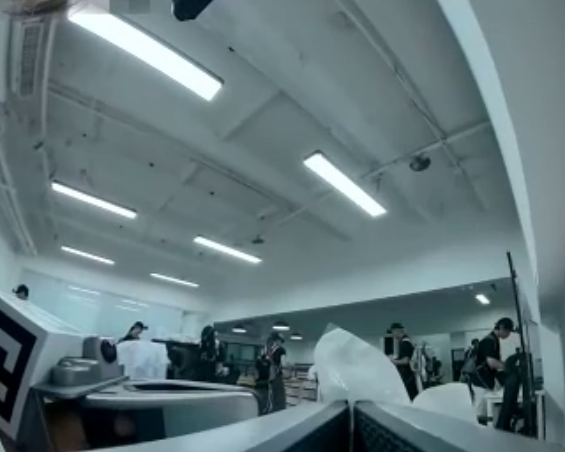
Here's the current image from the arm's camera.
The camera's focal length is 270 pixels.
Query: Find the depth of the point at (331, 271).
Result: 4.98 metres.
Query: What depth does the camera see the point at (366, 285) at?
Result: 4.25 metres.
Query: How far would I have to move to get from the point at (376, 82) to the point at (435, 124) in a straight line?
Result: 0.64 metres.
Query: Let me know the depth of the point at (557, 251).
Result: 0.62 metres.
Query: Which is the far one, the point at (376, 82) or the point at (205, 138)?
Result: The point at (205, 138).
